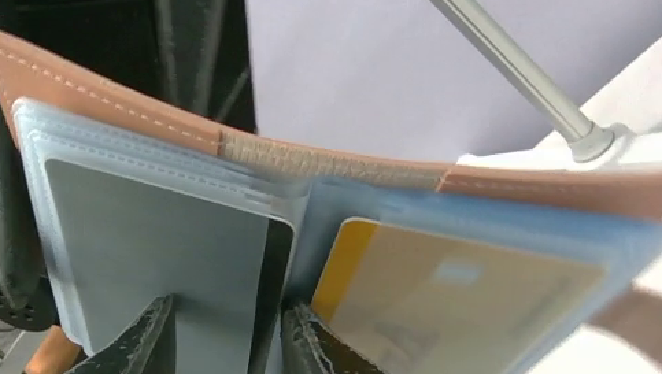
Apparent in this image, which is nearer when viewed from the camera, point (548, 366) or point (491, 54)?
point (548, 366)

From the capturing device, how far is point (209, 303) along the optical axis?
0.147m

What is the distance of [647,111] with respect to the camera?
1.895 feet

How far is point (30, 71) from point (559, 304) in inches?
4.86

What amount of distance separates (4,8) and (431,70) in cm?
56.3

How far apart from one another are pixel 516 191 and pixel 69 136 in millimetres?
91

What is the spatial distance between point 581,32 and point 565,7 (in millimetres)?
33

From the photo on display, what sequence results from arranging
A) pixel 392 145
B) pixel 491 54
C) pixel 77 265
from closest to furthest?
pixel 77 265 < pixel 491 54 < pixel 392 145

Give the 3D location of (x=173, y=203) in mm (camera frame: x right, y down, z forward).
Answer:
(-35, 4, 127)

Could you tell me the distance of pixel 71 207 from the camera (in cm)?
13.0

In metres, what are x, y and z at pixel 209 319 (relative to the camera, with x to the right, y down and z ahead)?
(-0.032, 0.035, 0.152)

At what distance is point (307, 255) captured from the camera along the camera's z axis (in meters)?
0.135

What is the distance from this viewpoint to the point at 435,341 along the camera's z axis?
0.152 meters

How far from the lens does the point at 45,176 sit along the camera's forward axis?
4.92 inches

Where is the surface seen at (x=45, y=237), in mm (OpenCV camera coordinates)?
(-72, 12, 140)

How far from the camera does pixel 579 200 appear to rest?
0.125m

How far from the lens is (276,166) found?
121 mm

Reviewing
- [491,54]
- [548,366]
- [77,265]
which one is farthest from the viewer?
[491,54]

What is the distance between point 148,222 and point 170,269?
0.052ft

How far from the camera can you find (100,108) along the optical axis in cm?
11.6

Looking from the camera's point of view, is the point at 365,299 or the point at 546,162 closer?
the point at 365,299

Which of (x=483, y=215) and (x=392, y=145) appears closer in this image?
(x=483, y=215)

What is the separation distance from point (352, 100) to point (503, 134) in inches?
6.90
